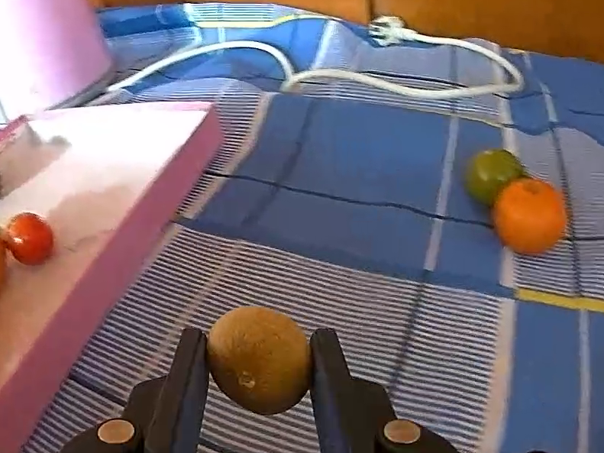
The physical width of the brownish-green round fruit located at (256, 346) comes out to 1.0 inches.
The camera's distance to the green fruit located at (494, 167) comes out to 9.0 inches.
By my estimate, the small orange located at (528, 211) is 7.8 inches from the camera.
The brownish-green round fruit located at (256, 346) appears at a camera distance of 4.2 inches.
